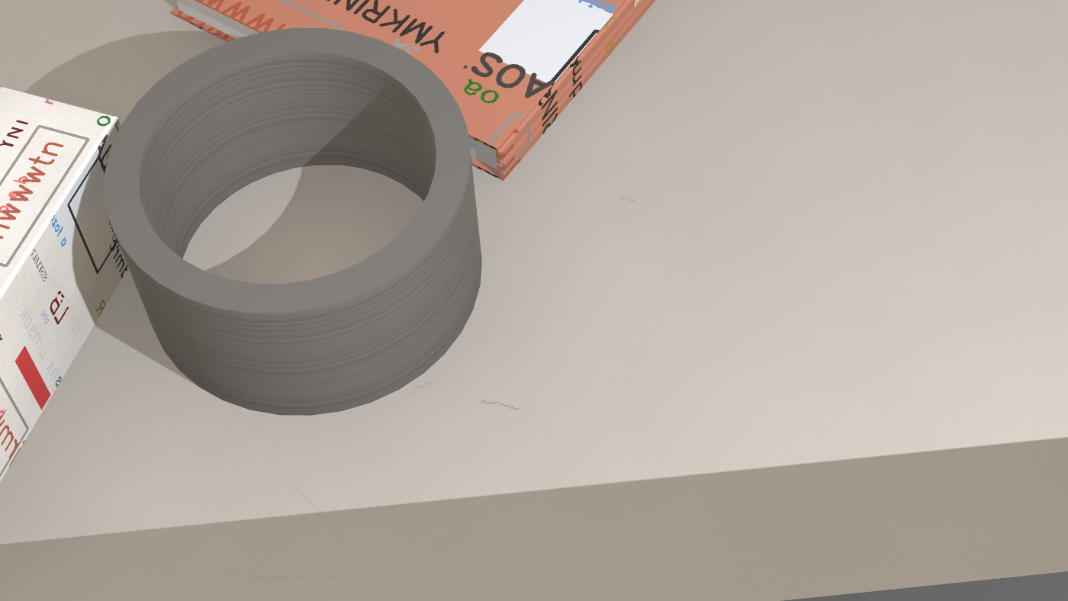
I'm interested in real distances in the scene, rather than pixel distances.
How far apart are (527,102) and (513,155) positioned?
16 mm

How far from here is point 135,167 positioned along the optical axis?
42.7 cm

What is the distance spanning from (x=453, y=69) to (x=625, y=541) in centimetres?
15.3

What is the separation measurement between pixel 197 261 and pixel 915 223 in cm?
20.1

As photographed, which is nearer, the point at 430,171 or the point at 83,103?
the point at 430,171

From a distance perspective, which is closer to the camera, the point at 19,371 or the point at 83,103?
the point at 19,371

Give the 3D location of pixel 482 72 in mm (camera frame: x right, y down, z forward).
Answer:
(-15, -66, 487)

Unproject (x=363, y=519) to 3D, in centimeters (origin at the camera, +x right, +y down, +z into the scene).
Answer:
(-4.3, 5.5, 42.2)

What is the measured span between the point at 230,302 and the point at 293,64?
8.2 centimetres

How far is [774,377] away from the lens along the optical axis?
0.441 metres

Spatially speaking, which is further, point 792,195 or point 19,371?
point 792,195

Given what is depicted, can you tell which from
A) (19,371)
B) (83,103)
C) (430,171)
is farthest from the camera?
(83,103)

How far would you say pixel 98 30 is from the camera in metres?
0.522

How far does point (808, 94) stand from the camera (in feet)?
1.628

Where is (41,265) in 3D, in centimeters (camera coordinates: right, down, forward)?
(-12.4, -0.9, 42.2)

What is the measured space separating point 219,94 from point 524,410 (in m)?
0.119

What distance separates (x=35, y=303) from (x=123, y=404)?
38mm

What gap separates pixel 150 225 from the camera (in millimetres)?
417

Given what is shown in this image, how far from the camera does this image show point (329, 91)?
1.511 feet

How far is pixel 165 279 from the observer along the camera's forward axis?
0.407 metres

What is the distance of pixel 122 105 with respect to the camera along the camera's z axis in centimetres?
50.3

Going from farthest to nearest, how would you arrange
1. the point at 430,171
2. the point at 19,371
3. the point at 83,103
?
the point at 83,103 → the point at 430,171 → the point at 19,371

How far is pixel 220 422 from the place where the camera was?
44.0 cm
